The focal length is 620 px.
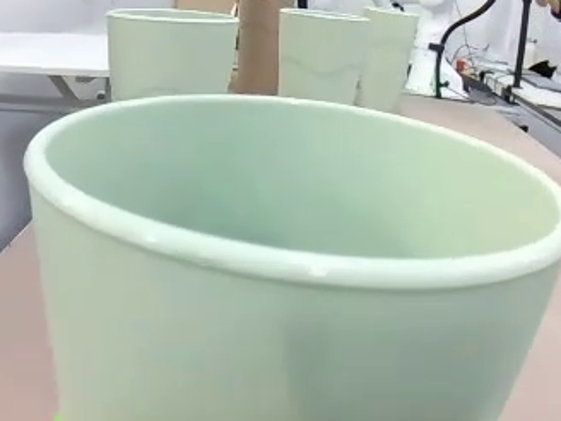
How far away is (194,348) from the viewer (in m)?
0.06

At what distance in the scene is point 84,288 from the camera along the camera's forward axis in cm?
6.5

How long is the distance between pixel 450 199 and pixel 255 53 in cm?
89.5

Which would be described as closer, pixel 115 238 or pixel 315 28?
pixel 115 238

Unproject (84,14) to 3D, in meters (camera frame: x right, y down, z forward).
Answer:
(-1.063, -1.092, 3.193)

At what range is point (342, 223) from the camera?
12.5cm

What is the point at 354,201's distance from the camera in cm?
12.4

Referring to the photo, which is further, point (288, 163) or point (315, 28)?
point (315, 28)

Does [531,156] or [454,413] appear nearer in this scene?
[454,413]

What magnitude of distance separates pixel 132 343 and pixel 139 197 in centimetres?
5.1

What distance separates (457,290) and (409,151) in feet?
0.19

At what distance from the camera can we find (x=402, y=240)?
119mm

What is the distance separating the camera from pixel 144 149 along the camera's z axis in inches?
4.41

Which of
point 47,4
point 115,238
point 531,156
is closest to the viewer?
point 115,238

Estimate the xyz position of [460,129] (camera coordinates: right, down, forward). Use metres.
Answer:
(0.280, -0.125, 0.928)

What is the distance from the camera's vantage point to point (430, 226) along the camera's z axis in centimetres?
11.4

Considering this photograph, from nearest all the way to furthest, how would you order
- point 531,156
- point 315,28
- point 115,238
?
point 115,238 → point 315,28 → point 531,156

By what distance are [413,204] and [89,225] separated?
71 mm

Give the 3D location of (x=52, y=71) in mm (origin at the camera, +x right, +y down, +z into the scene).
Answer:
(-433, -271, 1113)

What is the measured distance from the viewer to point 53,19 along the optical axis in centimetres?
273.0

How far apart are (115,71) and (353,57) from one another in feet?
0.84

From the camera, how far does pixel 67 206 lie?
2.49 inches

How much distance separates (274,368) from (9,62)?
4.106 ft
